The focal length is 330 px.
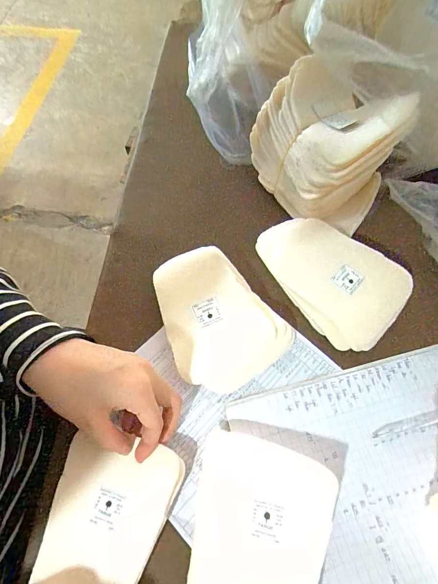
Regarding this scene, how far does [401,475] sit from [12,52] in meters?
2.097

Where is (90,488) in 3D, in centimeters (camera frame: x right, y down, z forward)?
(-11.0, 16.8, 28.6)

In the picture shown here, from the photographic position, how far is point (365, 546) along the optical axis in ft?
0.889

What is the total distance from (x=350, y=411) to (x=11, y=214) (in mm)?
1365

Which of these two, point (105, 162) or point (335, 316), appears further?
point (105, 162)

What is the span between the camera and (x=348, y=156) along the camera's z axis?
1.053 feet

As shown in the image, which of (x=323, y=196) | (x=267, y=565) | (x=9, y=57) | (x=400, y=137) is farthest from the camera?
(x=9, y=57)

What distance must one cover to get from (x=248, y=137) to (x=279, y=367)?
293mm

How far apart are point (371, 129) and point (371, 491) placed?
1.082 feet

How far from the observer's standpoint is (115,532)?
10.83 inches

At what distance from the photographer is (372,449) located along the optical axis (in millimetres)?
302

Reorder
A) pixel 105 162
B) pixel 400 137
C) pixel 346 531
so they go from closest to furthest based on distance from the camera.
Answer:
pixel 346 531 → pixel 400 137 → pixel 105 162

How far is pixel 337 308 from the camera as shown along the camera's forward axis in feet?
1.123

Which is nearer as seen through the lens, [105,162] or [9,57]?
[105,162]

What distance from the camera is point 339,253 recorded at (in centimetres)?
36.0

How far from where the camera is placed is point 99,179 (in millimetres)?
1299

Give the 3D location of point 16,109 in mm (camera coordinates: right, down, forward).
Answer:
(-899, -810, 1483)

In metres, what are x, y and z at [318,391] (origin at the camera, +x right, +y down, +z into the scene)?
(0.097, 0.097, 0.324)

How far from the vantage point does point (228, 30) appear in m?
0.315

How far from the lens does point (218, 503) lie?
28.1 centimetres

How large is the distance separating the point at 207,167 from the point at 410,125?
0.238 meters

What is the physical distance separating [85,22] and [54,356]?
186.8 cm

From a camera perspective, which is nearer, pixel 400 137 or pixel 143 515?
pixel 143 515
